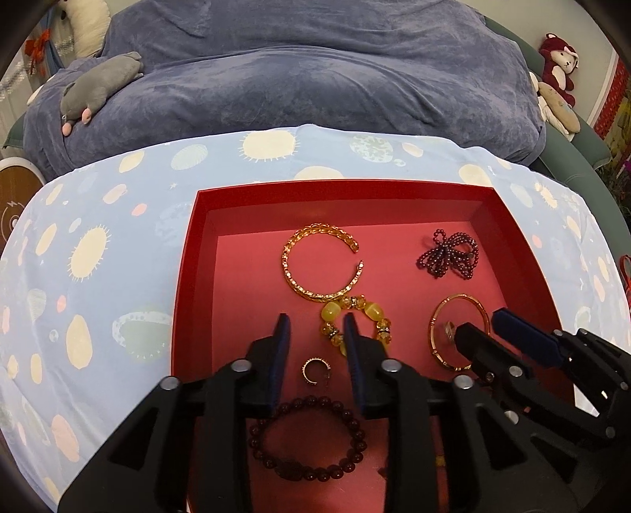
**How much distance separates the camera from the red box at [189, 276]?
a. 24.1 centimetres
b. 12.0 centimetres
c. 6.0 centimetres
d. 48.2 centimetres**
b

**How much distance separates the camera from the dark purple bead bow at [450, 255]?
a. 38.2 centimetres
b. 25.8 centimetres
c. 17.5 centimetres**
c

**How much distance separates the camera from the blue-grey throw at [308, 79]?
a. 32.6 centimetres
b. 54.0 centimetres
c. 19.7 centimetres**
b

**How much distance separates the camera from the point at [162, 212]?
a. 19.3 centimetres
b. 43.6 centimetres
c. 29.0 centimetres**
a

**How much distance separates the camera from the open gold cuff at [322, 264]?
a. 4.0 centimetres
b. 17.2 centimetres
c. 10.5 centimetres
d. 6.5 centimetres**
b

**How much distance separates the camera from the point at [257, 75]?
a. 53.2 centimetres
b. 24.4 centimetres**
a

